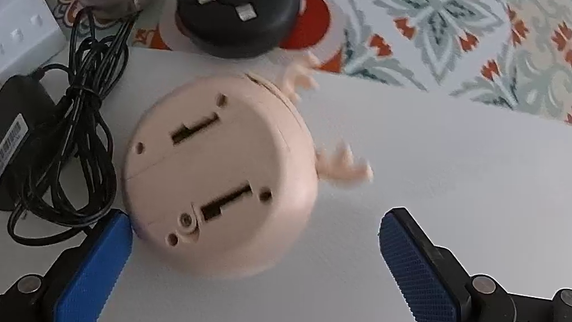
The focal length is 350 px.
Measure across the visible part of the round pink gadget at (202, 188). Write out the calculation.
Real size ≈ 6.5 cm
Opposite edges: (133, 224), (309, 133)
Apparent size = sqrt((309 - 133)^2 + (224 - 133)^2) = 198 px
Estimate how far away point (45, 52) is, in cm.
16.1
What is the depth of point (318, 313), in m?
0.12
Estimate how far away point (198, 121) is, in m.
0.11
